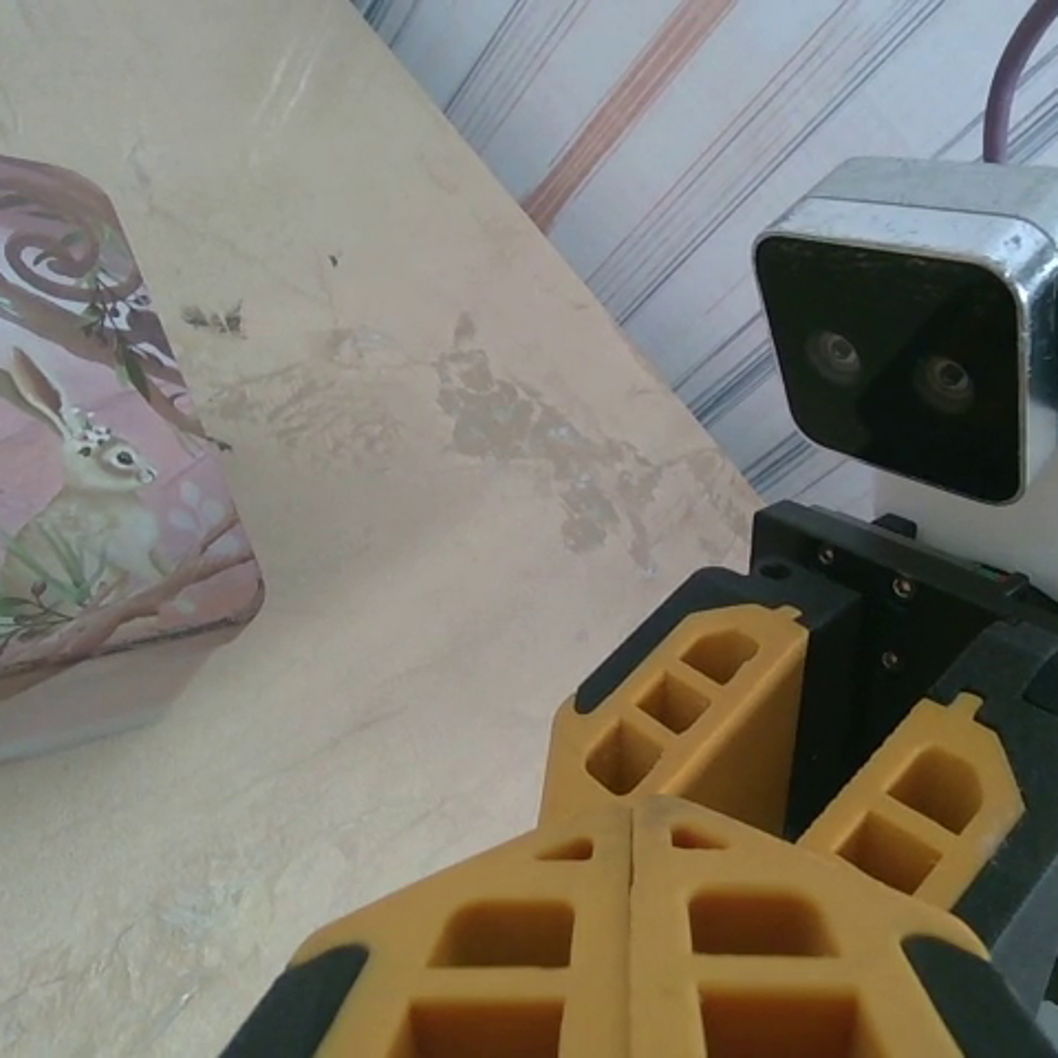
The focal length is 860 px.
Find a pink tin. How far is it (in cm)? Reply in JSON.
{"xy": [56, 554], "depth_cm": 22.6}
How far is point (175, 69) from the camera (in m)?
0.49
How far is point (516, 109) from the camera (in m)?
0.71
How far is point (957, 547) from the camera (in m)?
0.16
